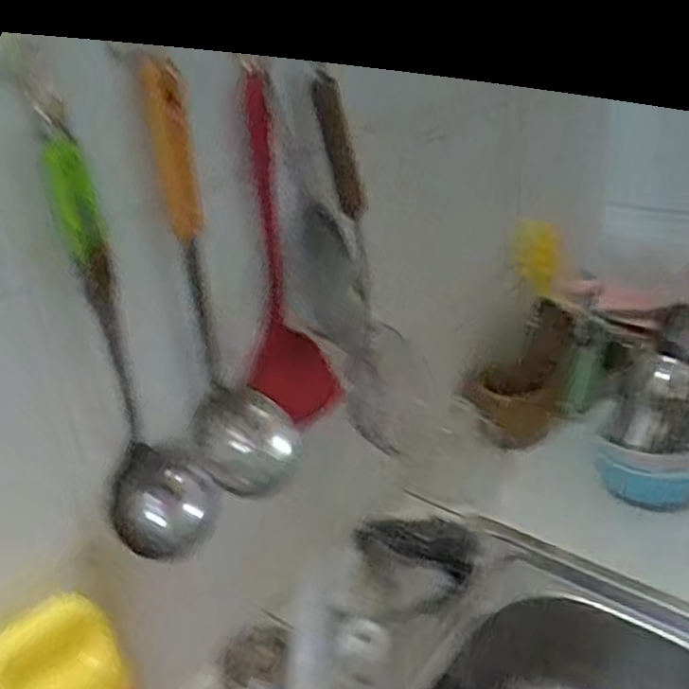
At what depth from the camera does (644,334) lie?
3.645 feet

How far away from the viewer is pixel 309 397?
2.375 ft

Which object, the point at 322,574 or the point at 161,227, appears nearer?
the point at 161,227

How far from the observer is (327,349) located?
69.8cm

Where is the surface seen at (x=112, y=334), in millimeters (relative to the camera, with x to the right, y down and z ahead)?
(-167, -7, 525)

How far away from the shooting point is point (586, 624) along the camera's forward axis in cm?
75.2

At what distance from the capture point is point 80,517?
0.545m

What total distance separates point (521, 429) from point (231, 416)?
531 millimetres

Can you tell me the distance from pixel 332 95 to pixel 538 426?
1.921ft

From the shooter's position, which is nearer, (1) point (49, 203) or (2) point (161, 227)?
(1) point (49, 203)

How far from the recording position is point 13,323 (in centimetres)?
49.1

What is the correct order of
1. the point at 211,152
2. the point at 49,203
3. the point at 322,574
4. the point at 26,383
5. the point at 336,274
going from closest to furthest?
1. the point at 49,203
2. the point at 26,383
3. the point at 211,152
4. the point at 336,274
5. the point at 322,574

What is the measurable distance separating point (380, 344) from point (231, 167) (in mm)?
257

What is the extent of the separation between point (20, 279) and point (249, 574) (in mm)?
404

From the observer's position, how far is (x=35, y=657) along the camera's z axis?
498mm

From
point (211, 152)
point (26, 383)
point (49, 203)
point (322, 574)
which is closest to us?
point (49, 203)

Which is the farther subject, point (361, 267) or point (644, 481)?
point (644, 481)

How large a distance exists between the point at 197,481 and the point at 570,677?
0.471 m

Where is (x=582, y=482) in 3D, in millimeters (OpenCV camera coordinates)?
(274, 159, 841)

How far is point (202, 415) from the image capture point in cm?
61.7

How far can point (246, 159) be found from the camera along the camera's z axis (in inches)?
23.63

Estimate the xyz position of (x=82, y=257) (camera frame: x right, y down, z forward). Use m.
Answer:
(-0.174, -0.058, 0.487)

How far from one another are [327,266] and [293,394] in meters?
0.133
